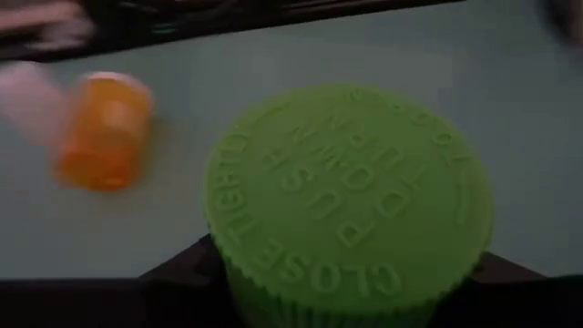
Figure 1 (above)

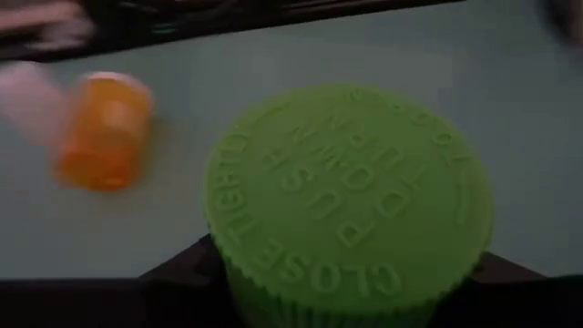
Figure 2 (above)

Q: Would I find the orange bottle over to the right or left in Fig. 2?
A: left
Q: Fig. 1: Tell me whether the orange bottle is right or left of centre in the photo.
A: left
